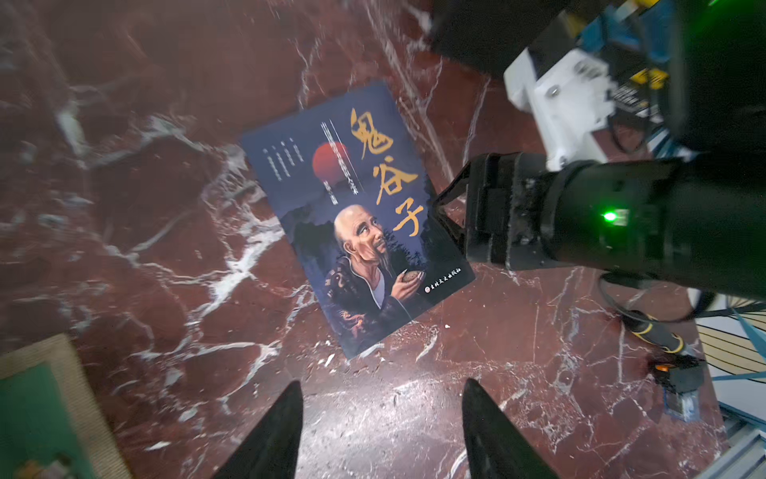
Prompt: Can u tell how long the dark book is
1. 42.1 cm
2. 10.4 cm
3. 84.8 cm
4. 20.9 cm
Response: 4

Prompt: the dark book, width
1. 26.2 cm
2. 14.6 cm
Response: 2

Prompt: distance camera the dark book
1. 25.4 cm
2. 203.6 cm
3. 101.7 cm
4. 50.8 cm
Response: 1

